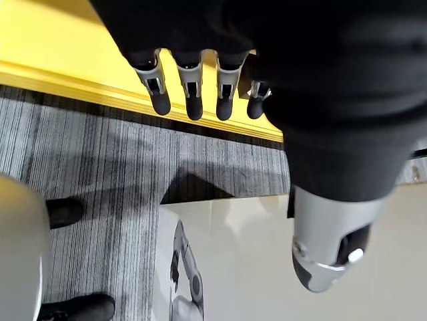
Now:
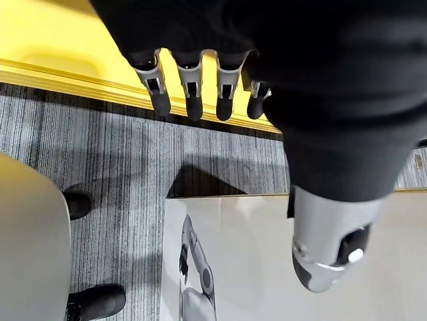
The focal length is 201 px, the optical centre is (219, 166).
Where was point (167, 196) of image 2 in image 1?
[161, 202]
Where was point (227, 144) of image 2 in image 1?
[223, 151]
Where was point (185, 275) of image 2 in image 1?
[175, 283]
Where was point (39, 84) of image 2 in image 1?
[36, 86]
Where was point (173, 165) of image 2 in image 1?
[168, 171]
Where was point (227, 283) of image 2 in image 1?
[217, 290]
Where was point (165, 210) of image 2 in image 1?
[158, 216]
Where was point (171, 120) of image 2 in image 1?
[168, 126]
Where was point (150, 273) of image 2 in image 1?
[141, 281]
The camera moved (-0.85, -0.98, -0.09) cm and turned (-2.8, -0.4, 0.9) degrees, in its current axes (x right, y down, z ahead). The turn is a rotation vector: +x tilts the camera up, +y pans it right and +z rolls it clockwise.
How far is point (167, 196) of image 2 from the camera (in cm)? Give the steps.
In image 1: (161, 202)
Lens distortion: small
With the camera's turn undone = (161, 202) rotated by (2.8, 0.4, -0.9) degrees = (163, 193)
Disparity in x = 163 - 167 = -4 px, too small to triangulate
Depth ~ 56.3 cm
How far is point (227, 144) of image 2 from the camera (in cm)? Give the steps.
In image 1: (223, 151)
Lens distortion: small
With the camera's turn undone = (223, 151) rotated by (2.8, 0.4, -0.9) degrees = (224, 141)
Disparity in x = 224 - 227 = -3 px, too small to triangulate
Depth ~ 68.0 cm
